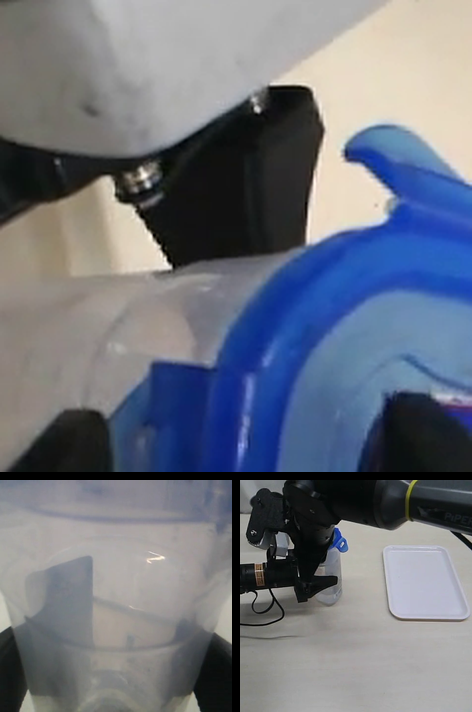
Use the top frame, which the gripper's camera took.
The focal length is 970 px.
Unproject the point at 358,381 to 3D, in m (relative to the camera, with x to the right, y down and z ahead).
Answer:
(0.015, 0.017, 0.117)

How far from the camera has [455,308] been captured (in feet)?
0.421

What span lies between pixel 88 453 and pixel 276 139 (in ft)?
0.245

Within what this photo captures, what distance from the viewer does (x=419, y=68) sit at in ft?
1.058

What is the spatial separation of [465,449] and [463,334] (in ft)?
0.095

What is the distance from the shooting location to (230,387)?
0.353 feet

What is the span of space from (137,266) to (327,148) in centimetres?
7.3

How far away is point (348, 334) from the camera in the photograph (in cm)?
11.5

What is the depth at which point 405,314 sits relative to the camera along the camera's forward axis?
12.2 centimetres

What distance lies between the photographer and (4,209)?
121mm

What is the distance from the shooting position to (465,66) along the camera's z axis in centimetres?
33.3

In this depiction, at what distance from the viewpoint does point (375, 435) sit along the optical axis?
0.393 ft

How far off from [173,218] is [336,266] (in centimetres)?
6.4

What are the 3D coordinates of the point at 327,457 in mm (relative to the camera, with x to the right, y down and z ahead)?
(11, 26, 114)

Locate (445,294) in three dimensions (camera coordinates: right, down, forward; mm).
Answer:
(27, 8, 127)

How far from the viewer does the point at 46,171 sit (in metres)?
0.118
